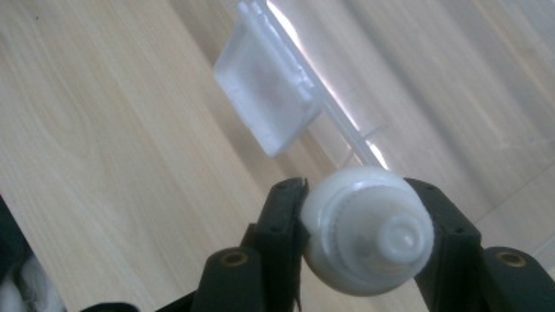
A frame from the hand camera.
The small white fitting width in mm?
31 mm
